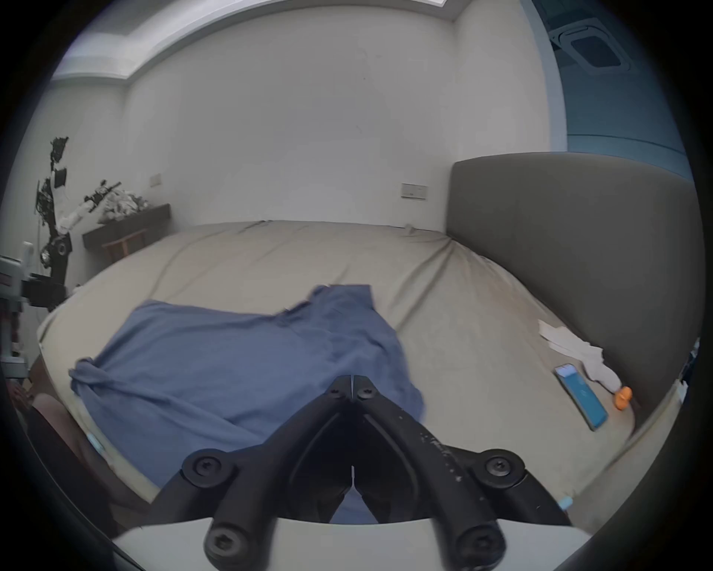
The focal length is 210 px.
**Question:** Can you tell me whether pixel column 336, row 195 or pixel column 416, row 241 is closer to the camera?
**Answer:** pixel column 416, row 241

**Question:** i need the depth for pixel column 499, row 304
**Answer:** 0.508 meters

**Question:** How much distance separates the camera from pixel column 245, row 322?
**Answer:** 0.389 meters

